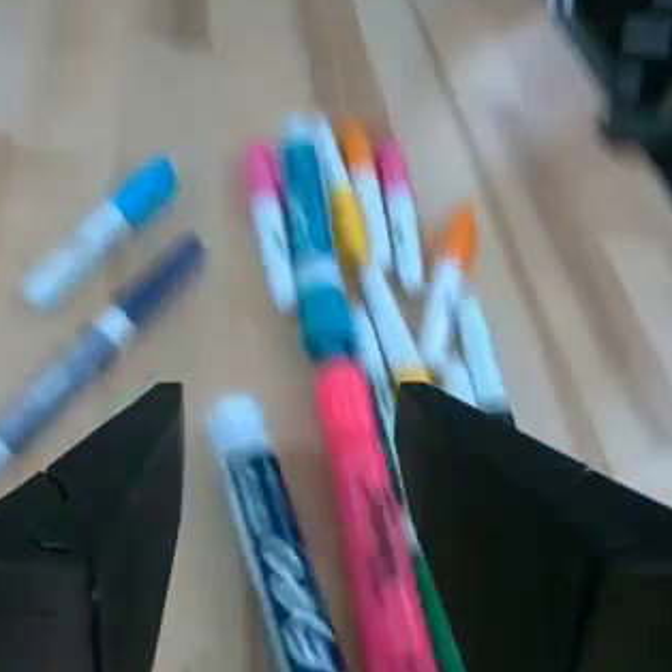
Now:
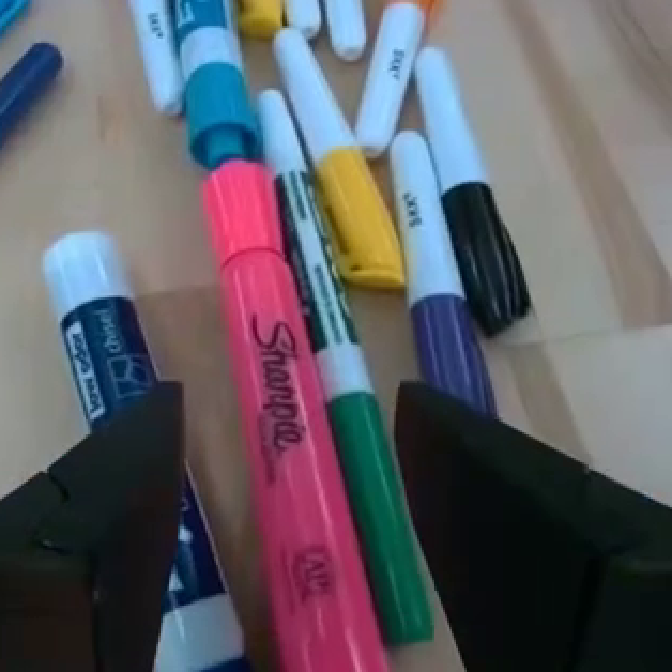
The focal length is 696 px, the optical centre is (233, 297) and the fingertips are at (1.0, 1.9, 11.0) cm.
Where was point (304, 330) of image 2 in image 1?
[393, 495]
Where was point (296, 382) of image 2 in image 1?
[391, 532]
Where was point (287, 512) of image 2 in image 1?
[391, 626]
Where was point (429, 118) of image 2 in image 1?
[469, 352]
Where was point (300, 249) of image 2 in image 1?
[386, 434]
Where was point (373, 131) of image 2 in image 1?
[431, 354]
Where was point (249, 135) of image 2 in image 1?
[349, 343]
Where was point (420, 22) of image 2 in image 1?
[461, 278]
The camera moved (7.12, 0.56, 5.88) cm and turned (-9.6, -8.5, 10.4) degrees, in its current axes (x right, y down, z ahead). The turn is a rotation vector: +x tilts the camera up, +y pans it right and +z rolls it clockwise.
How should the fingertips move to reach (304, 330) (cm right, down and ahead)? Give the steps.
Match in image 1: (393, 495)
Lens distortion: small
With the camera's turn undone = (393, 495) rotated by (9.6, 8.5, -10.4) degrees = (523, 339)
Disparity in x = 523 - 304 = 219 px
Pixels from centre = 523 - 233 = 290 px
Depth = (focal length × move right - pixels from centre × move ahead) / disparity = (696 × 7.12 - 290 × 5.88) / 219 = (4955.52 - 1705.2) / 219 = 3250.32 / 219 = 14.8 cm
Right of the camera = (x - centre x) × depth / focal length = (304 - 233) × 14.8 / 696 = 1.5 cm
Down from the camera = (y - centre y) × depth / focal length = (330 - 297) × 14.8 / 696 = 0.7 cm
From the fingertips = (right, down, depth) - fingertips = (1.5, 0.7, 14.8) - (1.0, 1.9, 11.0) = (0.5, -1.2, 3.8) cm
Would the fingertips close on that exact spot? no
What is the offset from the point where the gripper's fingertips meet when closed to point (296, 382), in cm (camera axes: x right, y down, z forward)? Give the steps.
Match in image 1: (391, 532)
Lens distortion: small
With the camera's turn undone = (391, 532) rotated by (9.6, 8.5, -10.4) degrees = (526, 375)
Disparity in x = 526 - 296 = 230 px
Pixels from centre = 526 - 233 = 293 px
Depth = (focal length × move right - pixels from centre × move ahead) / disparity = (696 × 7.12 - 293 × 5.88) / 230 = (4955.52 - 1722.84) / 230 = 3232.68 / 230 = 14.1 cm
Right of the camera = (x - centre x) × depth / focal length = (296 - 233) × 14.1 / 696 = 1.3 cm
Down from the camera = (y - centre y) × depth / focal length = (382 - 297) × 14.1 / 696 = 1.7 cm
From the fingertips = (right, down, depth) - fingertips = (1.3, 1.7, 14.1) - (1.0, 1.9, 11.0) = (0.3, -0.2, 3.1) cm
Would the fingertips close on that exact spot? no
